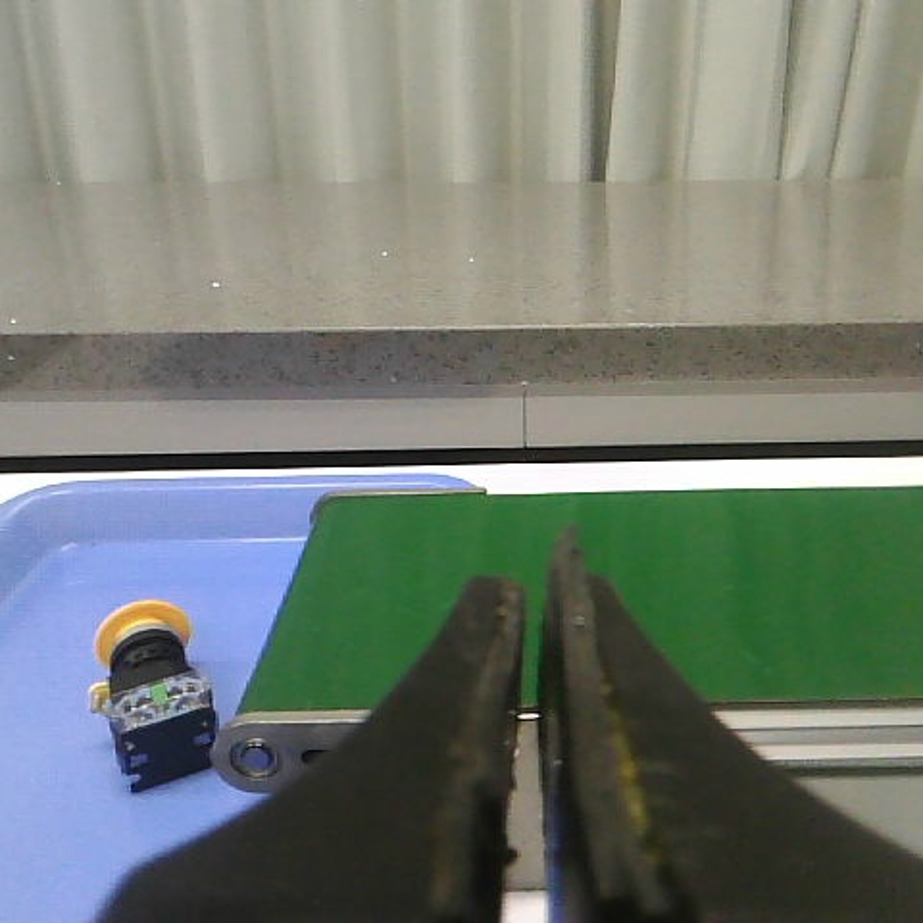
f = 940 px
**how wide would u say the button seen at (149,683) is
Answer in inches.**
1.7 in

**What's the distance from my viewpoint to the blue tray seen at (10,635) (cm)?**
44.7 cm

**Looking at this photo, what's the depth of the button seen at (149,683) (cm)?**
36.7 cm

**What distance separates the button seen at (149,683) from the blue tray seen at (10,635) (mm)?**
126 mm

